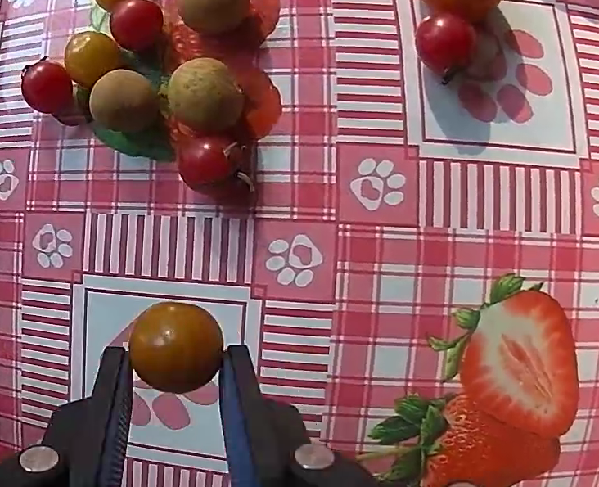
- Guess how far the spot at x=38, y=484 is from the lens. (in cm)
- 6.0 cm
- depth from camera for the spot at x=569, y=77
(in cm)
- 17.1 cm
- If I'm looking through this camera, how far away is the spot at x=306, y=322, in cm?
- 17.5 cm
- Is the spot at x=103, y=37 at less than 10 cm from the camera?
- No
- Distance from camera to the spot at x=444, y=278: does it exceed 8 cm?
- Yes
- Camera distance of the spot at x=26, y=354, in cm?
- 18.3 cm
